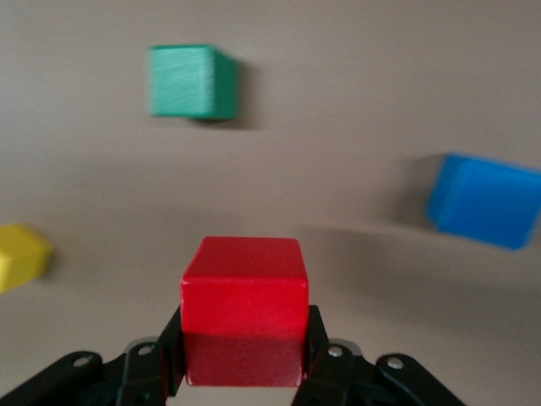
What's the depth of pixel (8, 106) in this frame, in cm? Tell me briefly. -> From the lens, pixel (8, 106) is about 34 centimeters away.
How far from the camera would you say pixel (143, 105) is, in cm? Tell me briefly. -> The z-distance from the camera to pixel (143, 105) is 30 centimeters.
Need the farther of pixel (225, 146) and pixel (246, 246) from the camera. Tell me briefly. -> Of pixel (225, 146) and pixel (246, 246), the one with the larger depth is pixel (225, 146).
